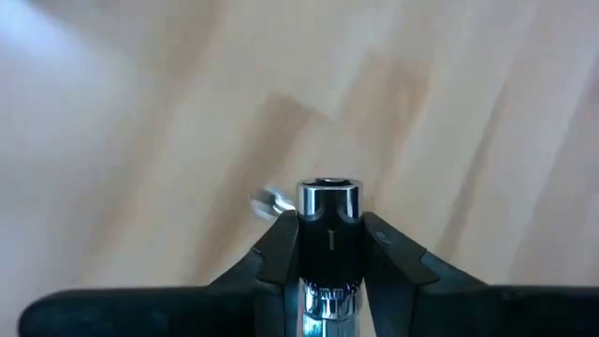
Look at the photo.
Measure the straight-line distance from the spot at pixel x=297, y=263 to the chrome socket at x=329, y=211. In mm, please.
17 mm
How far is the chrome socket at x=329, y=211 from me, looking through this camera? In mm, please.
87 mm
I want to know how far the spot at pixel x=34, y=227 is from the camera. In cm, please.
17.8 cm
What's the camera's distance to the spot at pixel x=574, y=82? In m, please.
0.183 m
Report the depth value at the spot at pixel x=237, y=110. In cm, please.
18.1 cm
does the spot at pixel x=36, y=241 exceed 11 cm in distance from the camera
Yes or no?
yes
